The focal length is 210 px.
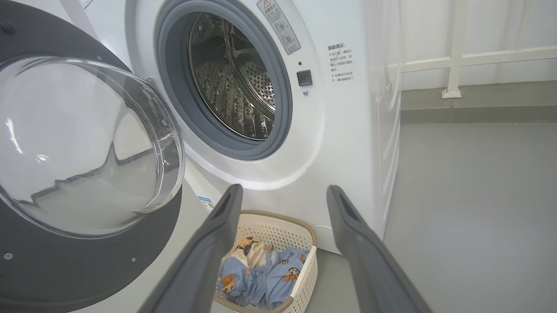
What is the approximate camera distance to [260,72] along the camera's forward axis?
2.505 feet

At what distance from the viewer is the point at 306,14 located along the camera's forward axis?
26.4 cm

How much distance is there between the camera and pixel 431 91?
1.057 meters

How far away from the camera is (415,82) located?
3.523ft

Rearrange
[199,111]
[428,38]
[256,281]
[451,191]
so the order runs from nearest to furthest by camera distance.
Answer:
[256,281] < [199,111] < [451,191] < [428,38]

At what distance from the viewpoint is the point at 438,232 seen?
0.551 meters

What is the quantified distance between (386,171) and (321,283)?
0.318 meters

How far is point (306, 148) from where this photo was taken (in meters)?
0.412

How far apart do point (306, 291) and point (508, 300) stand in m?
0.402

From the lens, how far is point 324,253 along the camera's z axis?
1.940 ft

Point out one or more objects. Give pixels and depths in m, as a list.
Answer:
- basket (270, 228): 0.607 m

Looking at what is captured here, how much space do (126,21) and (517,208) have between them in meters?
1.031

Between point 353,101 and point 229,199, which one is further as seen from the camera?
point 353,101

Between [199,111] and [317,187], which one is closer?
[317,187]

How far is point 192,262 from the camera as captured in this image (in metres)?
0.065

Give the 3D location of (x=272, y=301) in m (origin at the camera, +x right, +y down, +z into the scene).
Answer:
(-0.010, 0.261, 0.430)

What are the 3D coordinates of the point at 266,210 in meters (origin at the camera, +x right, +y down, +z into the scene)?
(-0.032, 0.102, 0.589)

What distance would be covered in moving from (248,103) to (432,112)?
0.810 m
